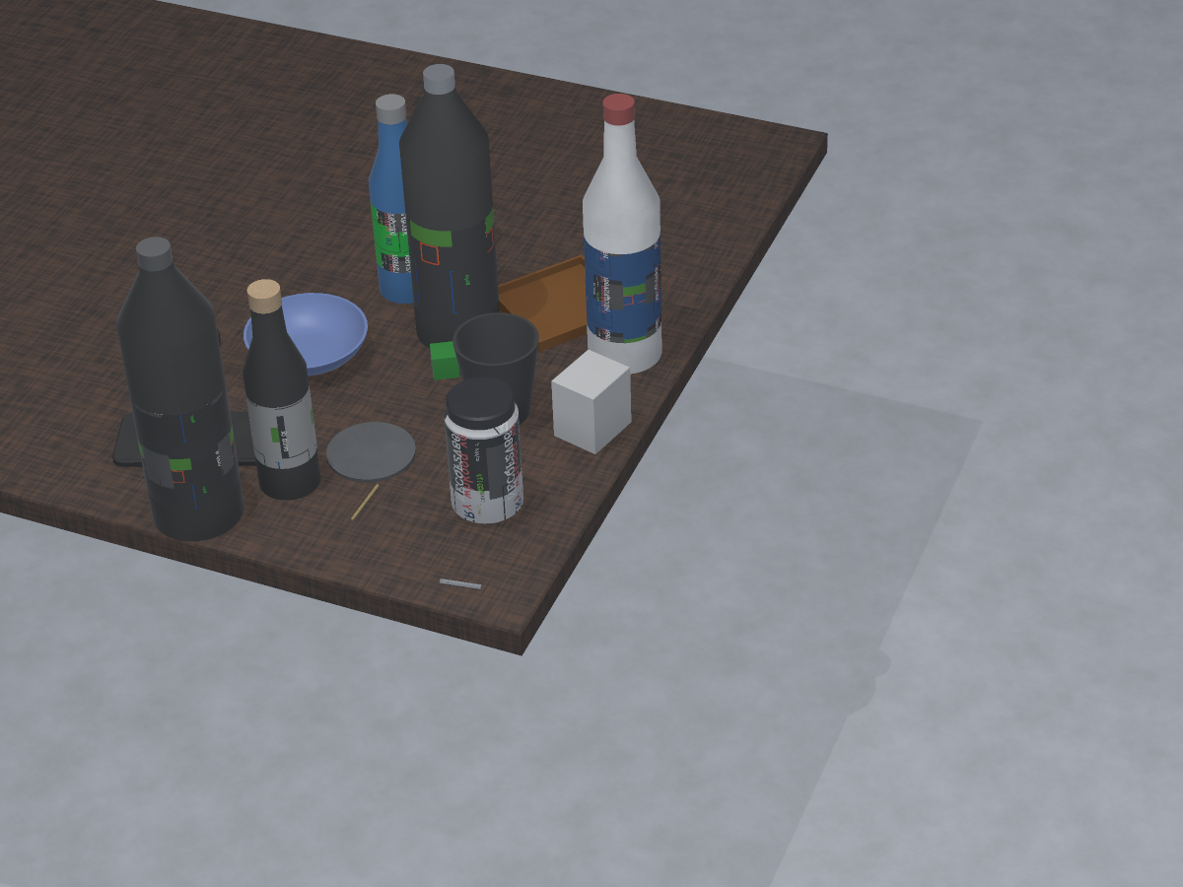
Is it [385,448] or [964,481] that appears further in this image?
[964,481]

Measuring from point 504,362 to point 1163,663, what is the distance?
106.0cm

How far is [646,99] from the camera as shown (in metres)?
2.975

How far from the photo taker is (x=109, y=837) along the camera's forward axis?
2.977 meters

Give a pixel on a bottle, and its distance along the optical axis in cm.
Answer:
(279, 401), 236.8 cm

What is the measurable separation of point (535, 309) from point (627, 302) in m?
0.169

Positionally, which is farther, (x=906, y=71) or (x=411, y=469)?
(x=906, y=71)

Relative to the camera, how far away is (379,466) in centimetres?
247.4

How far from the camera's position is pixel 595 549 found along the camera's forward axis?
3335mm

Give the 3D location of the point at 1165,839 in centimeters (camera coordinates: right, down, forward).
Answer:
(66.2, 45.6, 292.9)

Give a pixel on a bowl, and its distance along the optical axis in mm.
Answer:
[321, 329], 2643 mm

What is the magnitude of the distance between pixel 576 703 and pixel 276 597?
0.436 m

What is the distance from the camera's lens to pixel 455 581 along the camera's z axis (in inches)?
92.34

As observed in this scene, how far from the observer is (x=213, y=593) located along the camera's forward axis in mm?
3291

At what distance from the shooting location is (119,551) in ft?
11.018

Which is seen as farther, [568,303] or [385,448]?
[568,303]

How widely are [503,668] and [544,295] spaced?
25.97 inches

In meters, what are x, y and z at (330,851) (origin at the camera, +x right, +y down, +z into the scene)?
(-0.303, 0.474, 2.951)

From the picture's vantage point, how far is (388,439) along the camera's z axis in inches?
98.66
